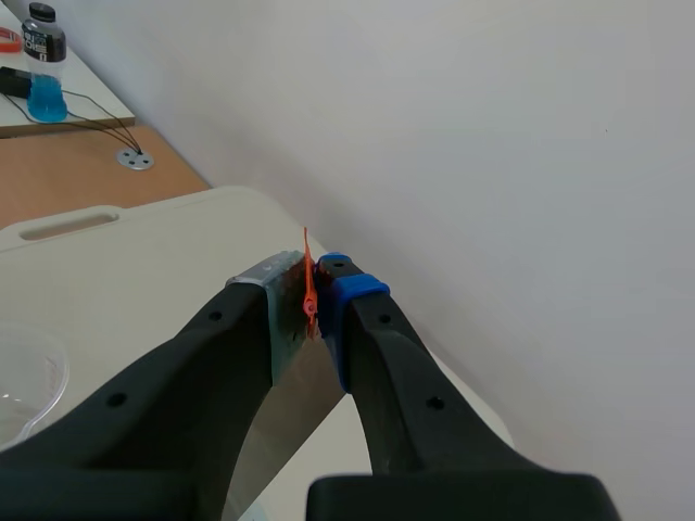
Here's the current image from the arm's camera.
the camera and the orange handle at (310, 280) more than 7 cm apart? Yep.
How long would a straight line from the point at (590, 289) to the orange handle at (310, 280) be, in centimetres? 54.3 cm.
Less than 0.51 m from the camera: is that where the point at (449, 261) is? Nope.
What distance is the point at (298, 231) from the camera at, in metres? 0.633 m.
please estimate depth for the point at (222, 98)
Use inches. 33.1 in.
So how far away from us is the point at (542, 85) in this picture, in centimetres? 51.0 cm.
